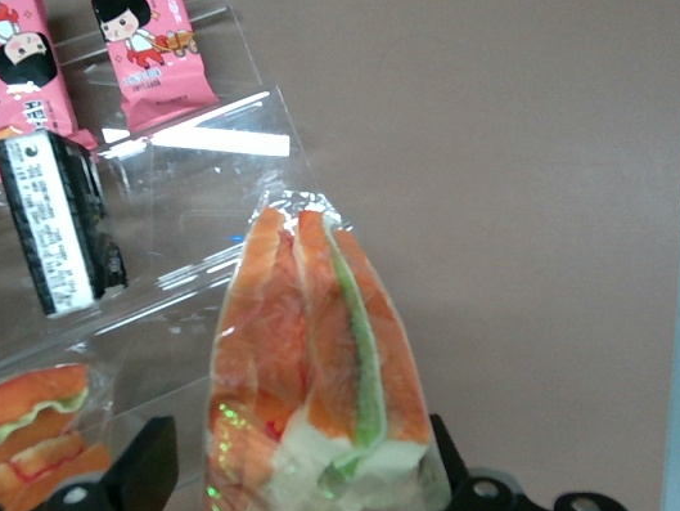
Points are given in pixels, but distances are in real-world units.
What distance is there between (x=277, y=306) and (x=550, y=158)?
12.78 inches

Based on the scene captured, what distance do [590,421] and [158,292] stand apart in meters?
0.354

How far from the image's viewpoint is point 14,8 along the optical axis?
0.854ft

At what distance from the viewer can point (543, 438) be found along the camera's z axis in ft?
1.308

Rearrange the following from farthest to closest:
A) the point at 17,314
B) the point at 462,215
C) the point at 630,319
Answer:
the point at 630,319 → the point at 462,215 → the point at 17,314

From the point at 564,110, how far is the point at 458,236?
0.133 meters

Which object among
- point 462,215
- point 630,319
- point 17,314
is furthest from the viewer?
point 630,319

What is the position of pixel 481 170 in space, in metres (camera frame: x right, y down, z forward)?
(0.108, -0.065, 0.382)

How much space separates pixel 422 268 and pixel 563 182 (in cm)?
13.5

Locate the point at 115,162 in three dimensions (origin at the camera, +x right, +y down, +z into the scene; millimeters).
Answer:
(-153, -63, 333)

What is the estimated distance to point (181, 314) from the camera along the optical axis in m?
0.346

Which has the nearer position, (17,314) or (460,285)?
(17,314)

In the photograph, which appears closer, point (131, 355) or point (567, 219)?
point (131, 355)

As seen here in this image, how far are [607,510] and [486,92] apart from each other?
0.342 metres

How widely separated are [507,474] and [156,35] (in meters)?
0.398

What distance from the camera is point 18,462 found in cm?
15.6

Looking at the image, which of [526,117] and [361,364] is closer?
[361,364]

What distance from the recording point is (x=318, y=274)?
0.160 meters

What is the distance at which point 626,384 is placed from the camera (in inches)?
16.12

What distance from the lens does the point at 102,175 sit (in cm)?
33.2

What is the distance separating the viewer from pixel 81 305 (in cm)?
20.3

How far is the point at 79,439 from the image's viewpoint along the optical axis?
0.178m

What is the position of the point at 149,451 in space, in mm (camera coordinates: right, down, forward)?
(-48, 49, 122)
